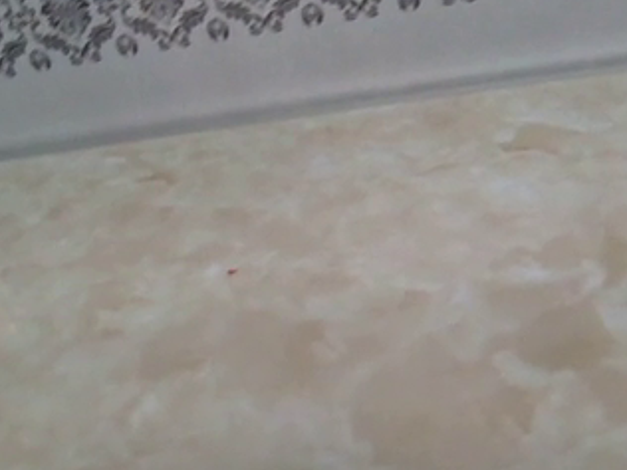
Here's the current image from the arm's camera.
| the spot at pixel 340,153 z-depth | 45 centimeters |
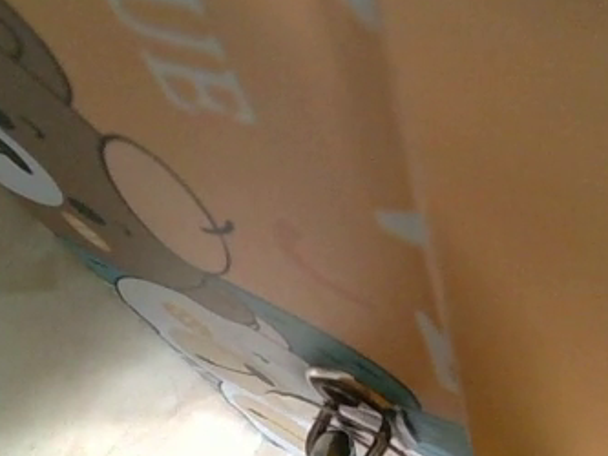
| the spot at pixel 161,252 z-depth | 8 centimeters |
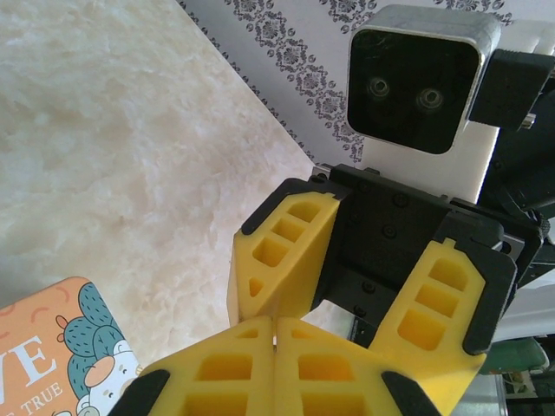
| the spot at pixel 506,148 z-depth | 17 centimeters |
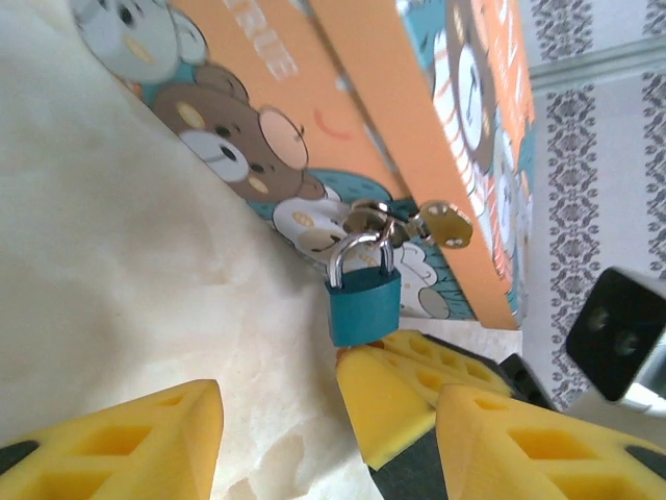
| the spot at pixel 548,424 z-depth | 7 centimeters |
